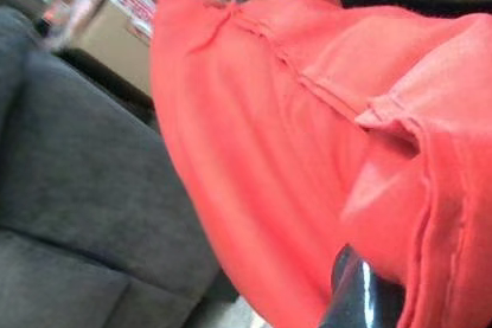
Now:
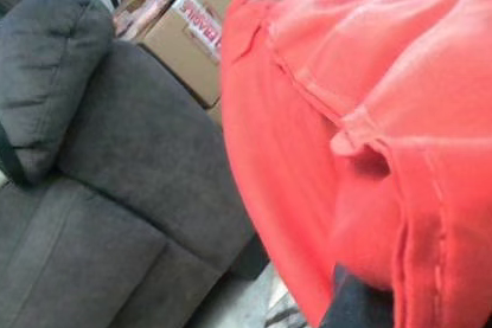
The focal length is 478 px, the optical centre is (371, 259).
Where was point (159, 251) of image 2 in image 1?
[120, 292]
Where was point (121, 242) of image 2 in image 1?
[74, 290]
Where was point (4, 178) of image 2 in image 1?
out of view
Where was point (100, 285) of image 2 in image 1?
out of view
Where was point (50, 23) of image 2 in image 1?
out of view
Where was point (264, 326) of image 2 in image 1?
out of view
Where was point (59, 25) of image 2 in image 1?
out of view
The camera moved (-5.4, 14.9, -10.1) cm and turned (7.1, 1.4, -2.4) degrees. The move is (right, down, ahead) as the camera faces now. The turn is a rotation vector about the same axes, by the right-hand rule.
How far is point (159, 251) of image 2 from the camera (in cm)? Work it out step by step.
Same point in image 1: (120, 292)
Lens distortion: small
Without the rotation = (120, 292) rotated by (-7.1, -1.4, 2.4) degrees = (98, 342)
Disparity in y = 342 − 251 = 91 px
Pixels from centre = 342 − 259 = 83 px
Depth = (focal length × move down − pixels from centre × move ahead) ÷ disparity = (478 × 14.9 − 83 × (-10.1)) ÷ 91 = (7122.2 − (-838.3)) ÷ 91 = 7960.5 ÷ 91 = 87.5 cm
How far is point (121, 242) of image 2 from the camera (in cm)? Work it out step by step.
Same point in image 1: (74, 290)
Lens distortion: small
Without the rotation = (74, 290) rotated by (-7.1, -1.4, 2.4) degrees = (51, 338)
Disparity in y = 338 − 242 = 96 px
Pixels from centre = 338 − 259 = 79 px
Depth = (focal length × move down − pixels from centre × move ahead) ÷ disparity = (478 × 14.9 − 79 × (-10.1)) ÷ 96 = (7122.2 − (-797.9)) ÷ 96 = 7920.1 ÷ 96 = 82.5 cm
